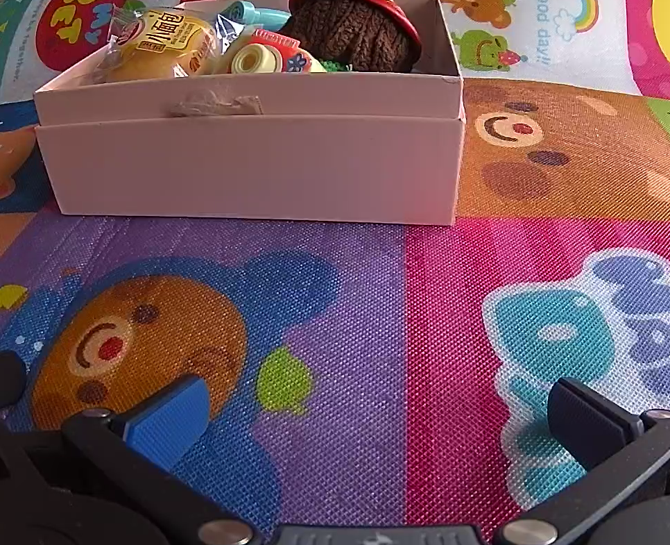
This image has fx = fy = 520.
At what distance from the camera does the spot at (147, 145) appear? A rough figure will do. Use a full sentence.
Relative to the camera, the spot at (147, 145) sits at a depth of 21 centimetres.
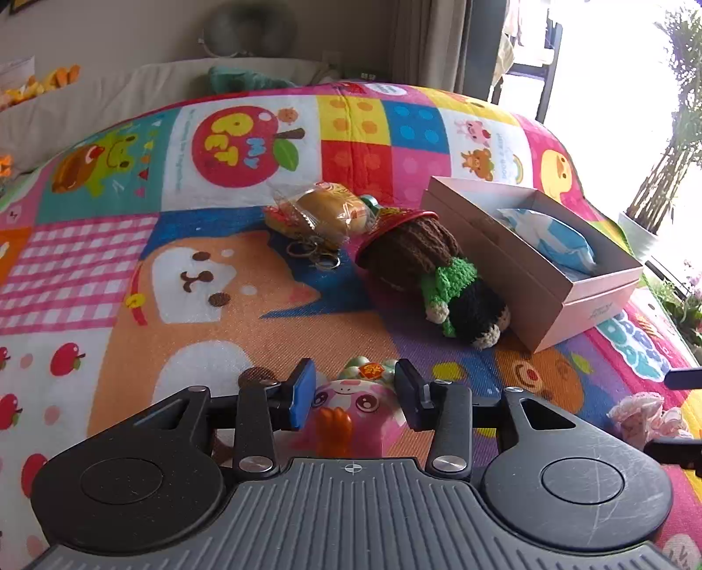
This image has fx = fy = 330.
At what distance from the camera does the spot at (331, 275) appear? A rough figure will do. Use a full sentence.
Relative to the camera, the spot at (331, 275) sits at a depth of 27 centimetres.
